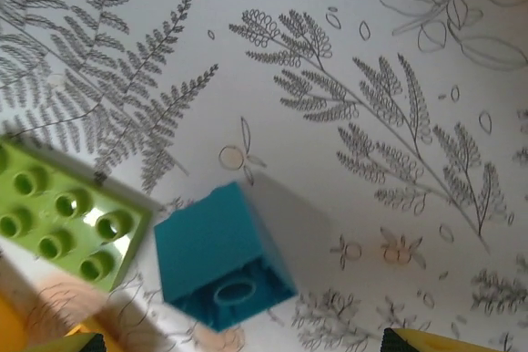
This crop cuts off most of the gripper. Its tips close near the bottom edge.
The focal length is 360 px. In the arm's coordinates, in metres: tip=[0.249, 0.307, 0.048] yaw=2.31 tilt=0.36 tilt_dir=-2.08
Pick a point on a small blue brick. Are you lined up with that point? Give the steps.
Small blue brick: pixel (218, 263)
Spot straight below the gripper: (251, 314)
Error right in the picture ≈ -0.007 m
Error up in the picture ≈ 0.022 m
Picture right, in the arm's axes = (cos(yaw), sin(yaw)) = (cos(2.31), sin(2.31)) = (-0.674, 0.739)
Picture up, in the arm's axes = (-sin(yaw), cos(yaw)) = (-0.739, -0.674)
Move = error right × picture right + error up × picture up = -0.007 × (-0.674, 0.739) + 0.022 × (-0.739, -0.674) = (-0.012, -0.020) m
New position = tip + move = (0.249, 0.307) + (-0.012, -0.020) = (0.237, 0.287) m
Distance to move = √((-0.012)² + (-0.020)²) = 0.023 m
Lined up (within 0.02 m)? 0.023 ≥ 0.02, so no
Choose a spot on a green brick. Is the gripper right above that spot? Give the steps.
Green brick: pixel (45, 208)
Spot straight below the gripper: (251, 314)
Error right in the picture ≈ -0.070 m
Error up in the picture ≈ 0.036 m
Picture right, in the arm's axes = (cos(yaw), sin(yaw)) = (cos(2.31), sin(2.31)) = (-0.674, 0.739)
Picture up, in the arm's axes = (-sin(yaw), cos(yaw)) = (-0.739, -0.674)
Move = error right × picture right + error up × picture up = -0.070 × (-0.674, 0.739) + 0.036 × (-0.739, -0.674) = (0.021, -0.076) m
New position = tip + move = (0.249, 0.307) + (0.021, -0.076) = (0.270, 0.231) m
Distance to move = √(0.021² + (-0.076)²) = 0.079 m
Lined up (within 0.02 m)? 0.079 ≥ 0.02, so no
